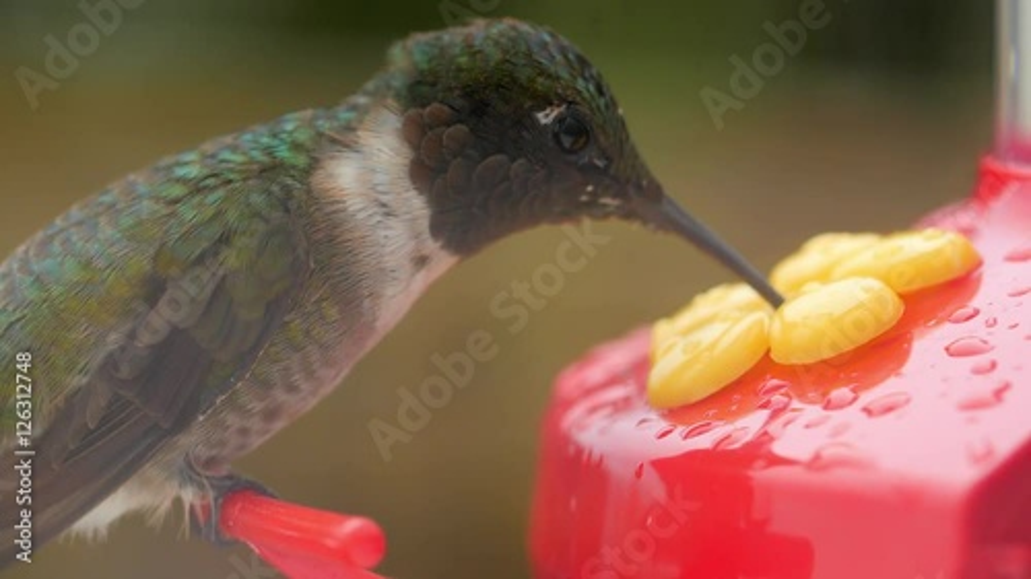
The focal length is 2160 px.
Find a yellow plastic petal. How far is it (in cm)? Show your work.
Position in the image: (914, 260)
Opposite edges: (834, 270), (976, 252)
Span in pixels = sqrt((976 - 834)^2 + (270 - 252)^2) = 143 px
True span ≈ 1.4 cm
Depth = focal length * true span / span in pixels = 2160 * 1.4 / 143 = 21.1 cm
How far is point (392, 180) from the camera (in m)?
0.244
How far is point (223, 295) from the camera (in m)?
0.229
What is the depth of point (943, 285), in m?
0.210
